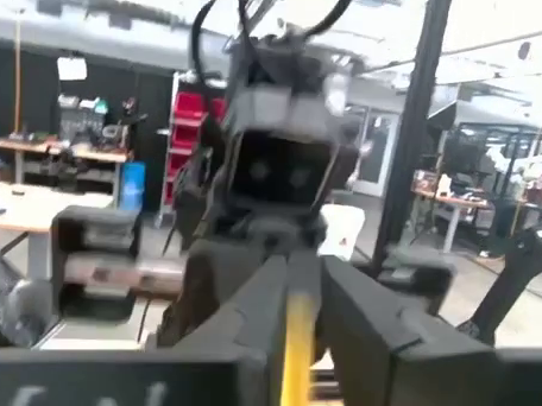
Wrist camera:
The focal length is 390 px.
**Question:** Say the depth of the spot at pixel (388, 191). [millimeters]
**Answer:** 700 millimeters.

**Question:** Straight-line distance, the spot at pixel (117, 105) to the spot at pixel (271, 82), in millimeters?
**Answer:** 4948 millimeters.

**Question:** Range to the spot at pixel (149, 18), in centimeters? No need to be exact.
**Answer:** 473 centimeters.

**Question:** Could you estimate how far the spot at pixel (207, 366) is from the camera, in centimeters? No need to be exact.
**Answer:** 3 centimeters.

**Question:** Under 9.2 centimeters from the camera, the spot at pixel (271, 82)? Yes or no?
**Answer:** No.

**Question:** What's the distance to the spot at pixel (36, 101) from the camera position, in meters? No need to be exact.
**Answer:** 4.43 meters.

